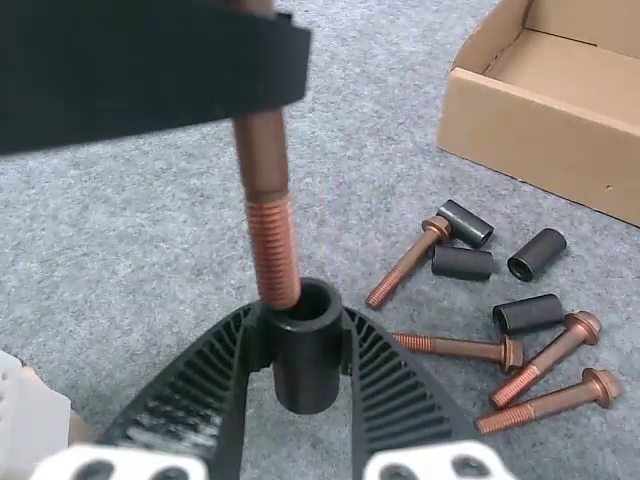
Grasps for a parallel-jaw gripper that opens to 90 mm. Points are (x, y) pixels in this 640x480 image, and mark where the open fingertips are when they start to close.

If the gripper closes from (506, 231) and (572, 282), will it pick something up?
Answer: Yes

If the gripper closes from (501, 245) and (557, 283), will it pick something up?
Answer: Yes

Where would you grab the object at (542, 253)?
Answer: [[509, 238], [563, 279]]

